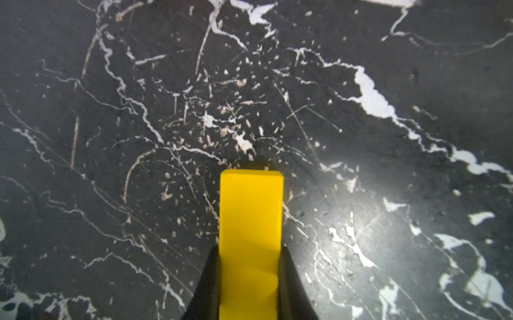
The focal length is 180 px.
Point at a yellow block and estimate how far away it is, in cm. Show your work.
Position in the image: (252, 189)
Endpoints: (219, 244), (280, 245)
Apparent size = √((280 − 219)² + (245 − 244)²) = 61 px
True size ≈ 2.7 cm
Distance from the camera = focal length × true size / apparent size = 180 × 2.7 / 61 = 8.0 cm
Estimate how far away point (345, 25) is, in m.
0.09
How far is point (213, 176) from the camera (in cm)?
9.6
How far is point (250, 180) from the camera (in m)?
0.08
